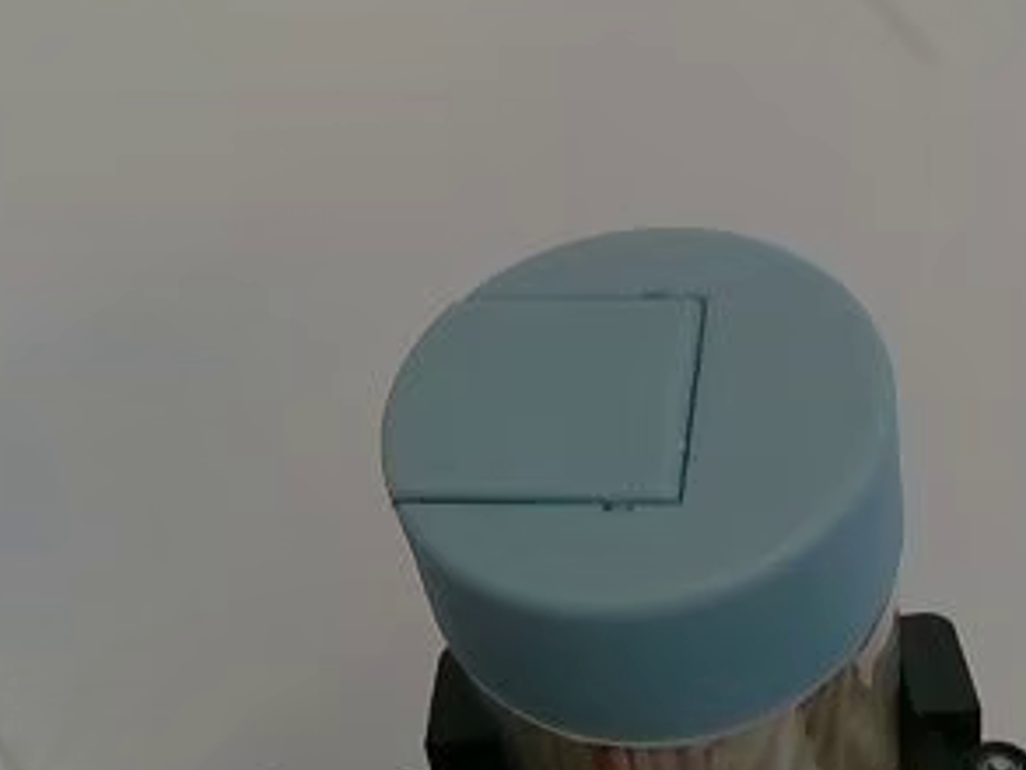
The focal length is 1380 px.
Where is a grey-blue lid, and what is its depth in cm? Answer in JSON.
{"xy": [642, 456], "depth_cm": 11.8}
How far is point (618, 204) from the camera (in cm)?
37.3
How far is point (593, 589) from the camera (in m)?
0.109
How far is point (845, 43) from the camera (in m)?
0.355
